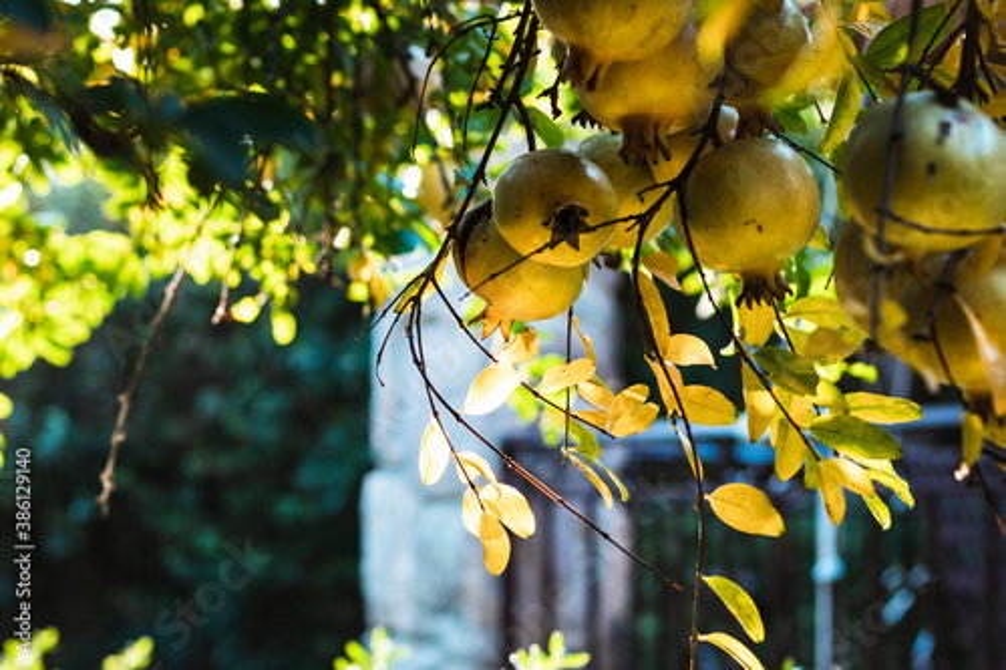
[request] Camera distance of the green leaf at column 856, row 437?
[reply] 0.708 m.
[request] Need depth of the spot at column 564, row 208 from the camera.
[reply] 0.673 m.
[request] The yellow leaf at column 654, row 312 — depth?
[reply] 0.747 m.
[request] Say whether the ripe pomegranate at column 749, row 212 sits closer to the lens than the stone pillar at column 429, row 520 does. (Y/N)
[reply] Y.
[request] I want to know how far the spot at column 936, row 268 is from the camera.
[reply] 0.564 m.
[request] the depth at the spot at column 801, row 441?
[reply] 0.734 m.
